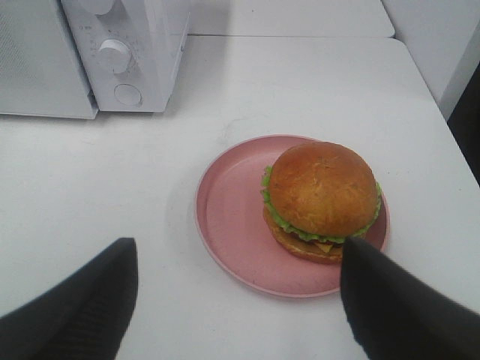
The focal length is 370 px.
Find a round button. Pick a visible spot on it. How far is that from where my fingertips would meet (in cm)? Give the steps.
Where the fingertips would meet: pixel (240, 262), depth: about 12.0 cm
Round button: pixel (127, 94), depth: about 50.6 cm
Ahead = object depth - fingertip depth = 50.6 - 12.0 = 38.6 cm
Right of the fingertips: about -15.1 cm
Down from the fingertips: about -12.7 cm
Straight-line distance = sqrt(ahead^2 + right^2 + down^2) = sqrt(38.6^2 + (-15.1)^2 + (-12.7)^2) = 43.4 cm
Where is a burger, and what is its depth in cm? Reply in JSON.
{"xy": [322, 198], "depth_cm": 32.7}
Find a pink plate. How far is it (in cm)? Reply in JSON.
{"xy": [238, 240], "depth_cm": 40.1}
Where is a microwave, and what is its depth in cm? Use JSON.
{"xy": [79, 58], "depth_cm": 47.5}
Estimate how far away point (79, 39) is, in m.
0.449
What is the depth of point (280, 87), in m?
0.596
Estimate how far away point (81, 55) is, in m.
0.465
